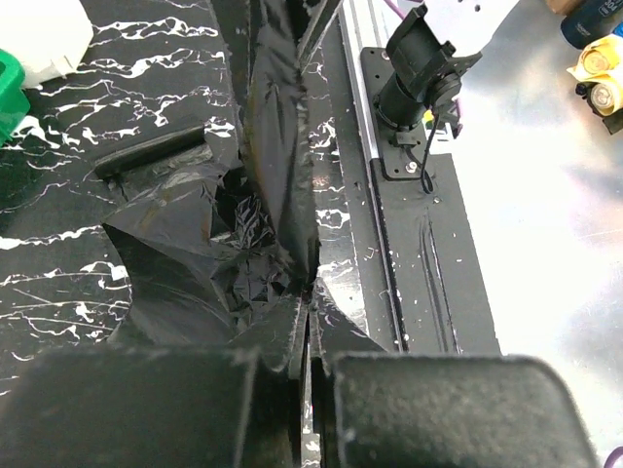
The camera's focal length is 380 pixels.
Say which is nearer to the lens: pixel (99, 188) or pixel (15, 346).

Pixel (15, 346).

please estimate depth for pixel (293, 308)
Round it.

About 0.11 metres.

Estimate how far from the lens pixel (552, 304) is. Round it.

About 0.49 metres.

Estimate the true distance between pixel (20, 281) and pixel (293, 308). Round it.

About 0.37 metres.

